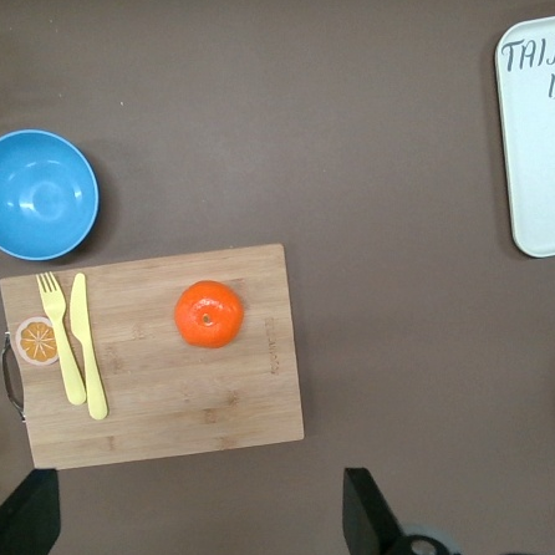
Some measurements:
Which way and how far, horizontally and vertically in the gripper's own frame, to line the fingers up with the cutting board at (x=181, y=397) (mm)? It's 52 mm left and 93 mm down.
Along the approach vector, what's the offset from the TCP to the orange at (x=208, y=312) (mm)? That'd be 342 mm.
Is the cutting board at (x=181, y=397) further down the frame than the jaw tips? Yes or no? No.
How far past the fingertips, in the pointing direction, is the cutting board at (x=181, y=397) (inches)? That'd be 15.8 in.
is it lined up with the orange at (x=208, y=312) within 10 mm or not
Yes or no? No.
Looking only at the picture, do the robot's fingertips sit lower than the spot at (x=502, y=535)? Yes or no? No.
